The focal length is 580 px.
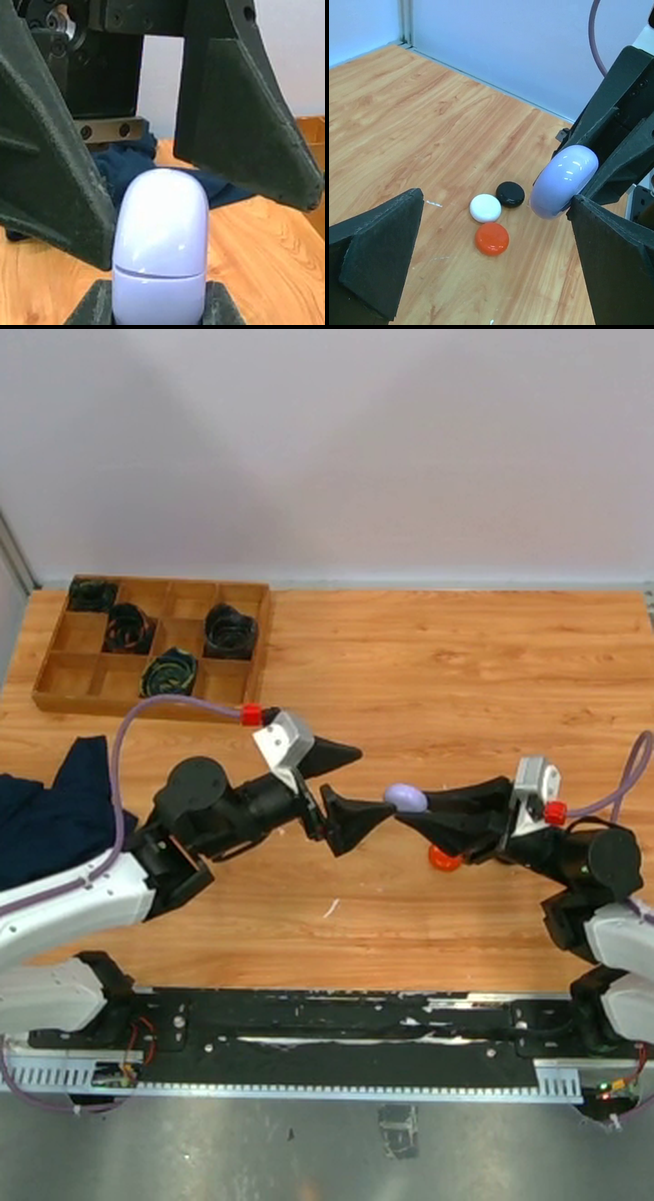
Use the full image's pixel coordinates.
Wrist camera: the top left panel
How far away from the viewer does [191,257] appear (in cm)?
11.8

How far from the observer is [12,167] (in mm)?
166

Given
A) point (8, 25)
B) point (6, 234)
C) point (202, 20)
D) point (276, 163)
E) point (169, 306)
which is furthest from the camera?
point (6, 234)

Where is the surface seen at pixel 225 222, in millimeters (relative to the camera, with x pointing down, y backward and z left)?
(67, -634, -70)

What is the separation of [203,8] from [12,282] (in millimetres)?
378

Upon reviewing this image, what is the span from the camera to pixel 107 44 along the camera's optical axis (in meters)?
0.238

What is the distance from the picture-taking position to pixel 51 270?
55.1 cm

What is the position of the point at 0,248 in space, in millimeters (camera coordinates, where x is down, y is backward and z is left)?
(87, -586, 163)

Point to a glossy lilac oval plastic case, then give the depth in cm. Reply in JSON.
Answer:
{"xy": [160, 263], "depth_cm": 11.6}

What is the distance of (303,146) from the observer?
0.207 m

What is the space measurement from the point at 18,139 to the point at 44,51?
2.07 inches

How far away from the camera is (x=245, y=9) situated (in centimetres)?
23.3

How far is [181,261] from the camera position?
11.7 centimetres

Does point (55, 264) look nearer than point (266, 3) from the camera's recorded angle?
Yes

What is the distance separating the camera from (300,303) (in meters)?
0.506

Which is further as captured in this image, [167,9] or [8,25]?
[167,9]

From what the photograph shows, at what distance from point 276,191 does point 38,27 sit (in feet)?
0.347

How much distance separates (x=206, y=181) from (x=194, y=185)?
1.788ft
